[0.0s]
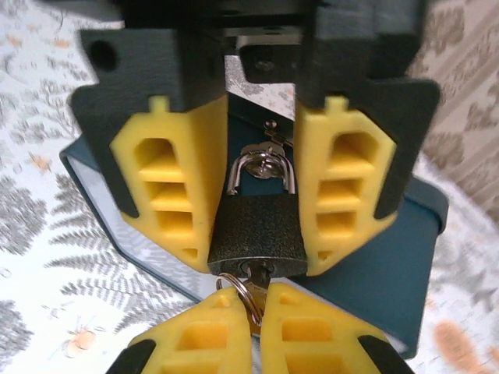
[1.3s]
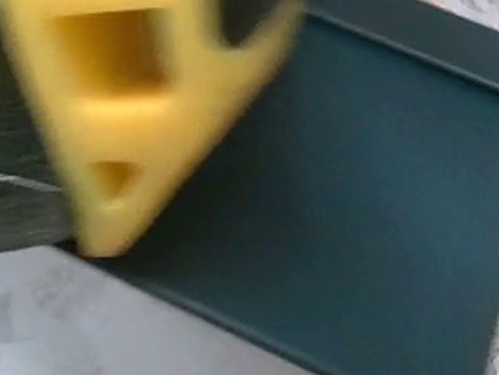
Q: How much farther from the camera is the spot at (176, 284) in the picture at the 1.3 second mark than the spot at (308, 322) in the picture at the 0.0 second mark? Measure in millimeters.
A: 30 millimetres
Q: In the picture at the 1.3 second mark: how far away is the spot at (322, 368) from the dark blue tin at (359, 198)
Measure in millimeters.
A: ~28 millimetres
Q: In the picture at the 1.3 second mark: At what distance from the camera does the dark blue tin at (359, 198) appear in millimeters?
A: ~113 millimetres
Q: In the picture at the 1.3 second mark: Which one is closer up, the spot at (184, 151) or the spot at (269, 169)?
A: the spot at (184, 151)
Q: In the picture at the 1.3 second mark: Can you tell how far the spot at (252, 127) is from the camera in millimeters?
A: ~118 millimetres
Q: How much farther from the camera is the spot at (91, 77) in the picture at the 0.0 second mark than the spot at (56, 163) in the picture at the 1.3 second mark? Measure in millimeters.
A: 270 millimetres
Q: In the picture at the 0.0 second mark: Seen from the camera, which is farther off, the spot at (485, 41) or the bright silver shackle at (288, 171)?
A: the spot at (485, 41)
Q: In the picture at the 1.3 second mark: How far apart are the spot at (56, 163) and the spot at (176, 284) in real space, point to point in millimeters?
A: ~29 millimetres
